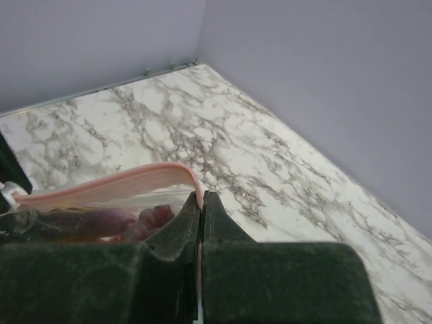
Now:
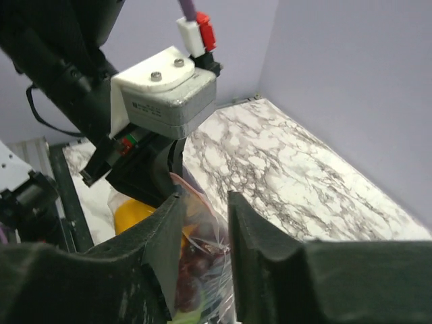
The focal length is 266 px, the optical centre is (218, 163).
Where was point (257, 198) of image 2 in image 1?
[207, 173]
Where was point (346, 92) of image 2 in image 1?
[289, 56]
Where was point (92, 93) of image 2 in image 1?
moved
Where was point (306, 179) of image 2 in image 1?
[254, 148]
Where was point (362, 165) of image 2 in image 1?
[304, 131]
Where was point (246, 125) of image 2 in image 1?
[188, 94]
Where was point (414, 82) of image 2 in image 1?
[354, 46]
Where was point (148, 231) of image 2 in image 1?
on the gripper
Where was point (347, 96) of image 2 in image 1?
[290, 61]
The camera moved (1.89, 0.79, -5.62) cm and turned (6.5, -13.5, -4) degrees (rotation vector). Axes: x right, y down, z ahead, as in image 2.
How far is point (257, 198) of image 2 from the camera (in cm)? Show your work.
Same point in image 1: (207, 173)
Lens distortion: small
With the camera's turn undone = (207, 173) rotated by (-6.5, 13.5, 4) degrees = (269, 205)
Parallax in x = 269 - 257 = 12 px
Pixels from centre = 269 - 218 = 51 px
Depth = (focal length * move right - pixels from centre * move ahead) / parallax = (266 * 1.89 - 51 * (-5.62)) / 12 = (502.74 - (-286.62)) / 12 = 789.36 / 12 = 65.8 cm
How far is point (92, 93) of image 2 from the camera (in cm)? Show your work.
Same point in image 1: it moved, so can't triangulate
Depth: about 19.5 cm
